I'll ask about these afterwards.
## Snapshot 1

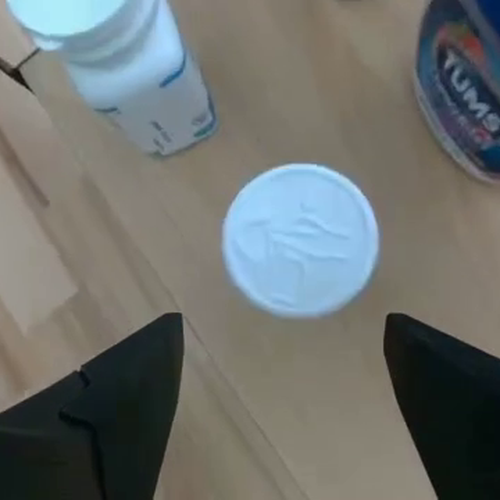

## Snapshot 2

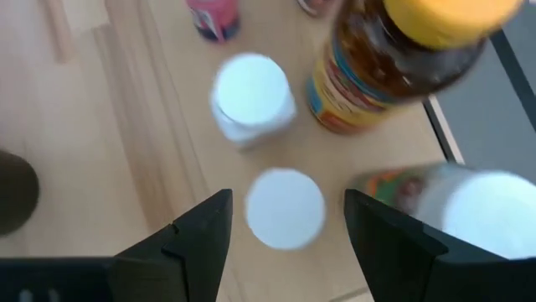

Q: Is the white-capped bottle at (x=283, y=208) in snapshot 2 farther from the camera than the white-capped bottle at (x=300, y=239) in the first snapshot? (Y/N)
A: Y
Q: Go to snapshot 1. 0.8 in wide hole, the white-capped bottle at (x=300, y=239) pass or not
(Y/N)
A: N
